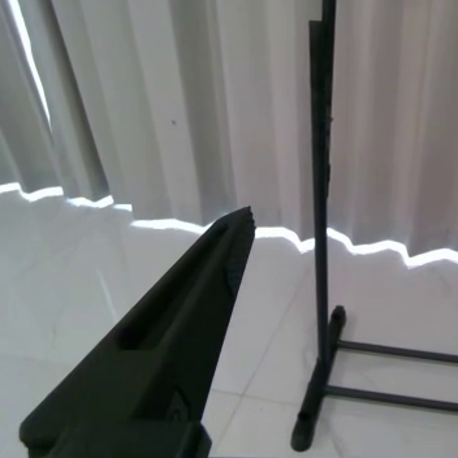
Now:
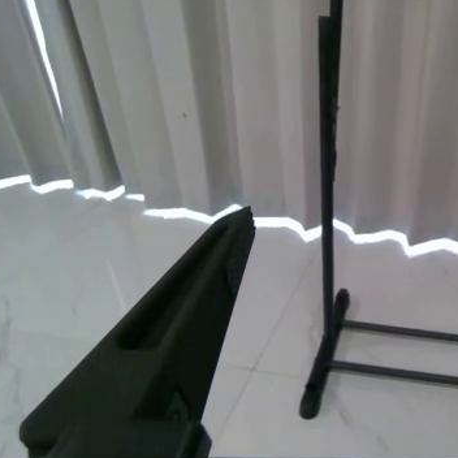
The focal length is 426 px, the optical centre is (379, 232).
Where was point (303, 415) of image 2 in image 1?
[295, 447]
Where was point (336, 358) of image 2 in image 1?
[331, 383]
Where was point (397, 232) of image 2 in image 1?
[396, 242]
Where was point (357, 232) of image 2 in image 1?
[354, 242]
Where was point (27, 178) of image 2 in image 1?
[16, 186]
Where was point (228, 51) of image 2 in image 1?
[218, 56]
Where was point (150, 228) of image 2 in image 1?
[138, 240]
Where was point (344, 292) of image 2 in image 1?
[340, 309]
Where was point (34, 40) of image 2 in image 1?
[17, 45]
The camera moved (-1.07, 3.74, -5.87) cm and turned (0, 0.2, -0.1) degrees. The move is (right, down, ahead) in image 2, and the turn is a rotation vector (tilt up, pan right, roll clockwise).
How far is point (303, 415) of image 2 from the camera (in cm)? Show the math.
Same point in image 1: (295, 447)
Lens distortion: small
Without the rotation = (295, 447) rotated by (0, -0.2, 0.1) degrees = (293, 447)
Disparity in y = 447 - 415 = 32 px
Pixels from centre = 447 - 232 = 215 px
Depth = (focal length * move down - pixels from centre * move ahead) / disparity = (426 * 3.74 - 215 * (-5.87)) / 32 = (1593.24 - (-1262.05)) / 32 = 2855.29 / 32 = 89.2 cm
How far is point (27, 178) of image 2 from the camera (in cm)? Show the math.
Same point in image 1: (16, 186)
Lens distortion: too large to triangulate
Estimated depth: about 159.8 cm
